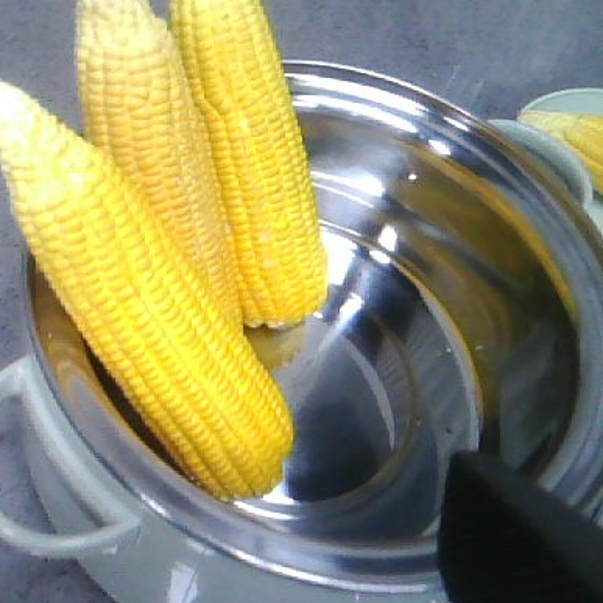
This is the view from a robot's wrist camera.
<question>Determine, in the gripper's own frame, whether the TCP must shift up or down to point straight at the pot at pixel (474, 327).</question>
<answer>down</answer>
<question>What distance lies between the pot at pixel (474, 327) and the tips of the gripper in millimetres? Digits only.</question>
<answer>281</answer>
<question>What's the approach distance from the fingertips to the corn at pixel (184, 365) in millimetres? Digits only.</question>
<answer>146</answer>
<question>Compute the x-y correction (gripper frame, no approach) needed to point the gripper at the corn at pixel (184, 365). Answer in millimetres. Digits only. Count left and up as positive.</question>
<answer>[2, -44]</answer>
